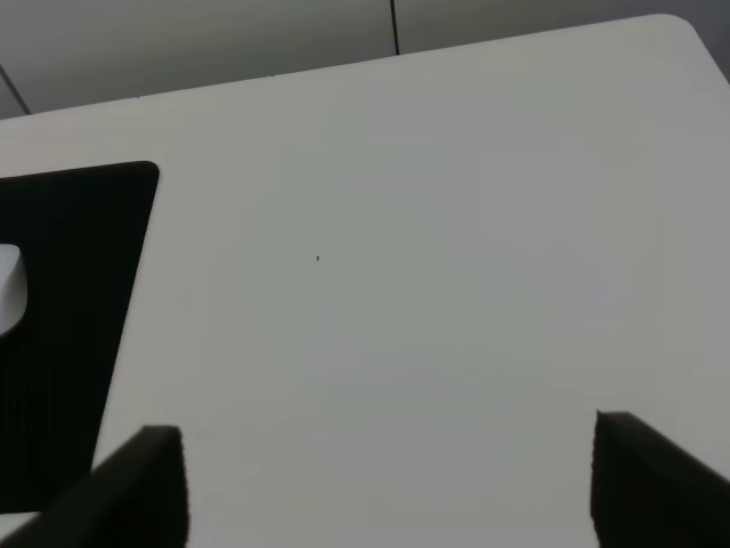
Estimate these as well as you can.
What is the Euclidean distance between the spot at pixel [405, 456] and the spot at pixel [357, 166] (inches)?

roughly 9.9 inches

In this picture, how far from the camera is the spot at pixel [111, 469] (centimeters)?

roughly 10.9 centimeters

